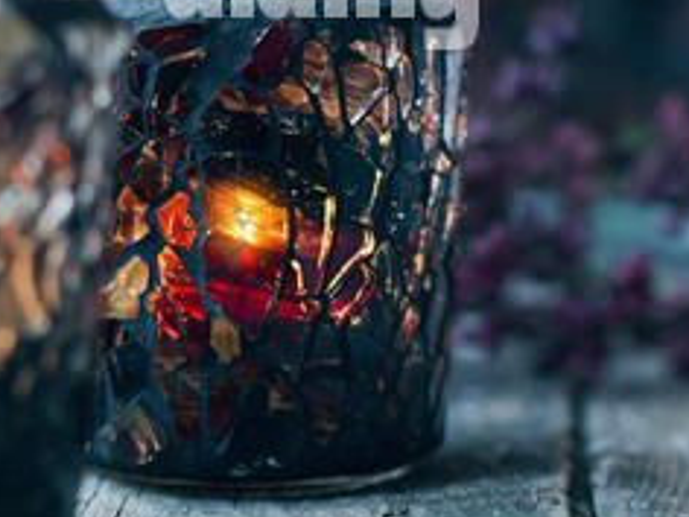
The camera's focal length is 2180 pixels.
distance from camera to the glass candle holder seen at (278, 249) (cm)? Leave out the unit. 35.5
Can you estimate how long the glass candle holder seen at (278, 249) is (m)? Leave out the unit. 0.077
